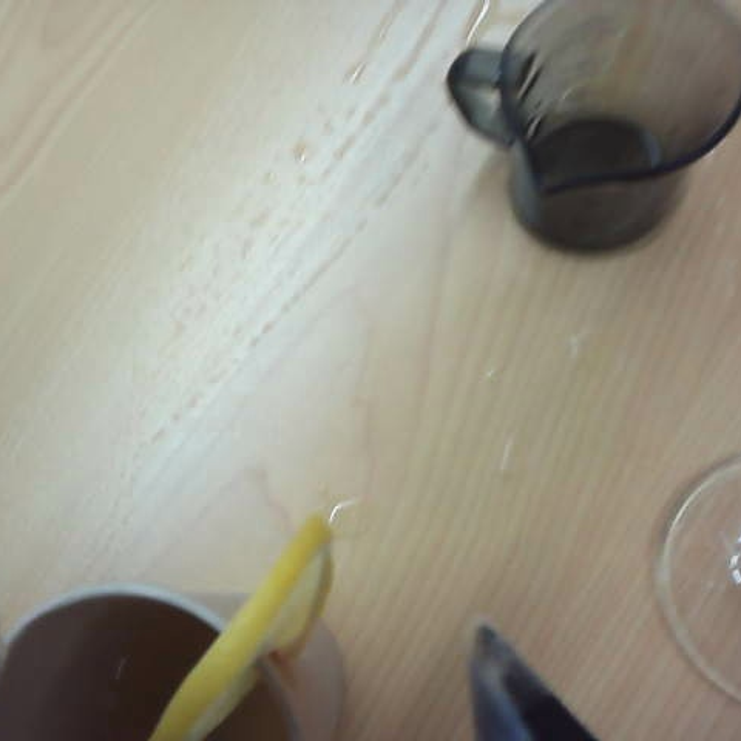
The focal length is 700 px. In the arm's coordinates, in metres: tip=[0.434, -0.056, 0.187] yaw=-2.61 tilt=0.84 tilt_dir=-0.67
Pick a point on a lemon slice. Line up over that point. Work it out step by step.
Lemon slice: pixel (247, 639)
Going straight down, the gripper lands at: (424, 604)
Offset right in the image ≈ -0.006 m
Offset up in the image ≈ -0.001 m
Image right, in the arm's axes = (cos(yaw), sin(yaw)) = (cos(-2.61), sin(-2.61)) = (-0.862, -0.507)
Image up, in the arm's axes = (-sin(yaw), cos(yaw)) = (0.507, -0.862)
Move = offset right × image right + offset up × image up = -0.006 × (-0.862, -0.507) + (-0.001) × (0.507, -0.862) = (0.005, 0.004) m
Goal = tip + move = (0.434, -0.056) + (0.005, 0.004) = (0.439, -0.052) m
Distance to move = √(0.005² + 0.004²) = 0.006 m
Lined up before the move (within 0.02 m)? 0.006 < 0.02, so yes
